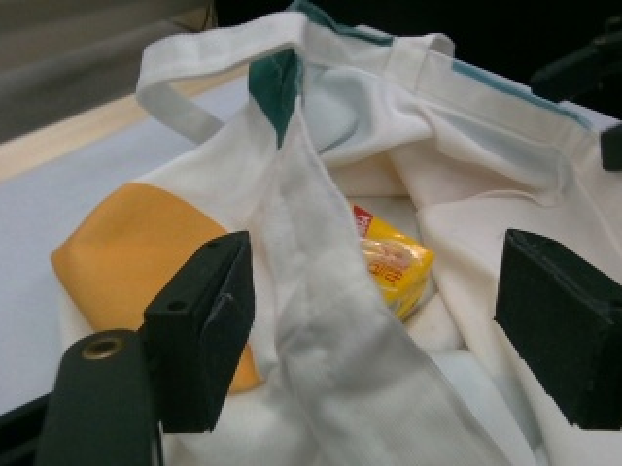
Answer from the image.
1. Is pixel (156, 189) nearer to the camera than pixel (481, 146), or the other way round?
Pixel (156, 189)
2. Tell me the distance from the viewpoint to pixel (51, 20). No need to be exact.
54 inches
3. How far apart, point to point, are pixel (107, 72) and pixel (172, 187)? No need to be exact.
70 inches
4. Along the viewing direction, how far away is pixel (107, 72)? No need to be exact.
67 inches
5. Depth reading at pixel (172, 187)? No need to be exact.
9 inches
6. Range to pixel (393, 253)? No need to be exact.
8 inches
7. what is distance of pixel (218, 39) to the camera
No need to be exact.
9 inches
